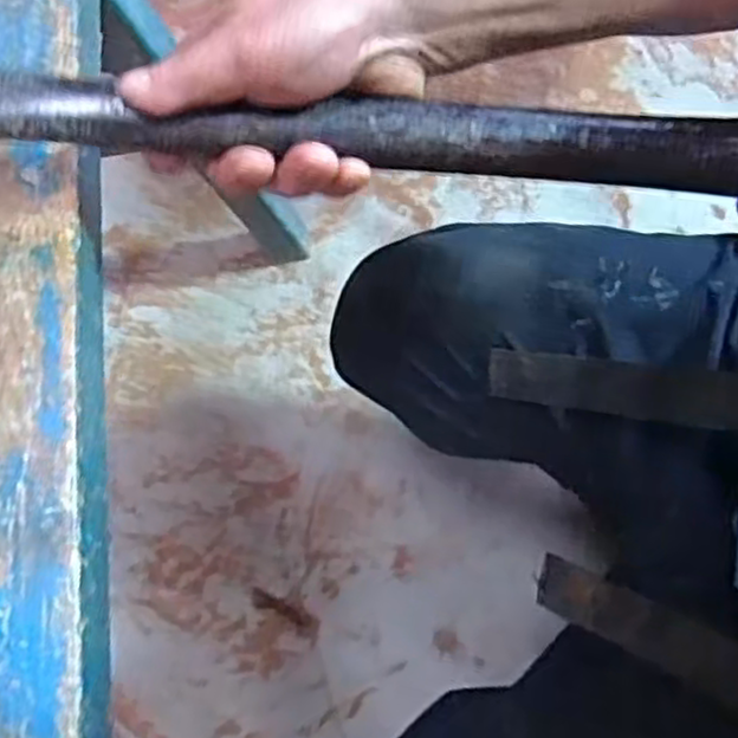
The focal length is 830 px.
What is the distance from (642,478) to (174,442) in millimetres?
502

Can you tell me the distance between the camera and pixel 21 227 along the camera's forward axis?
1.213 ft

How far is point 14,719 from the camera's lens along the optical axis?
32.2 cm

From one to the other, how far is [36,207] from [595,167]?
25.5cm

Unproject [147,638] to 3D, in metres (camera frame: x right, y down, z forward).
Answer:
(-0.199, 0.227, 0.813)

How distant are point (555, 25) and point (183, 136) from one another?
0.17 metres

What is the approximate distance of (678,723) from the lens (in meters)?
0.46

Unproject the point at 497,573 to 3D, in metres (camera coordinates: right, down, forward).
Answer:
(0.118, 0.175, 0.817)

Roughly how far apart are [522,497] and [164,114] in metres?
0.59

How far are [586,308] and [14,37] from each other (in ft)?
1.21

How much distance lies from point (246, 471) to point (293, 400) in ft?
0.27

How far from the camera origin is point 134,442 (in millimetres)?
866

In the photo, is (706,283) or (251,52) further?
(706,283)

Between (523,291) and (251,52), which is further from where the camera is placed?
(523,291)

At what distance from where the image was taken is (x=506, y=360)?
21.33 inches

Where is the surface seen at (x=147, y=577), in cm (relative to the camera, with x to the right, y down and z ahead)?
(-20.5, 18.0, 82.6)

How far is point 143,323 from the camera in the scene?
902 mm

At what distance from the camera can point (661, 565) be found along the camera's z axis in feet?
1.61

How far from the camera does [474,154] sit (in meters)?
0.35

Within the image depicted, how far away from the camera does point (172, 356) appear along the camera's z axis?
88.6 centimetres
